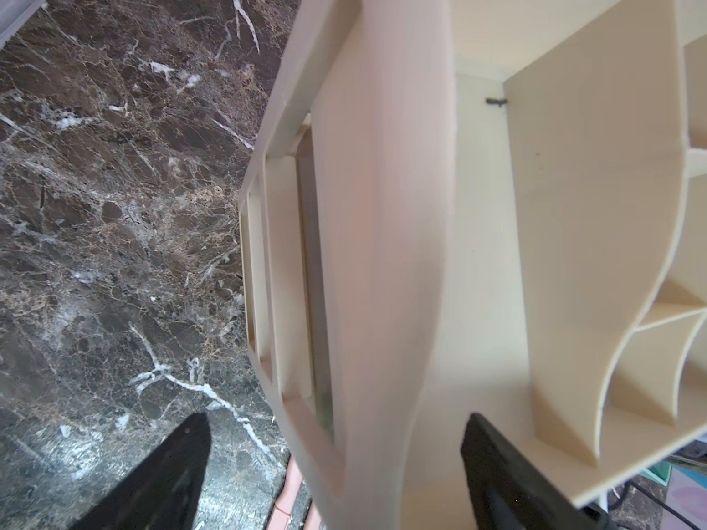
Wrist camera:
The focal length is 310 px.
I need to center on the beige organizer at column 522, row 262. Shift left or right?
right
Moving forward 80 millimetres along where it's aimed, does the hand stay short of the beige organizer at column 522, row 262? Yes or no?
no
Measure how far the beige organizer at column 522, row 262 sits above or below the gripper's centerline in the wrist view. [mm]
28 millimetres up
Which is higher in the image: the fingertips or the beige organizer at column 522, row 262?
the beige organizer at column 522, row 262
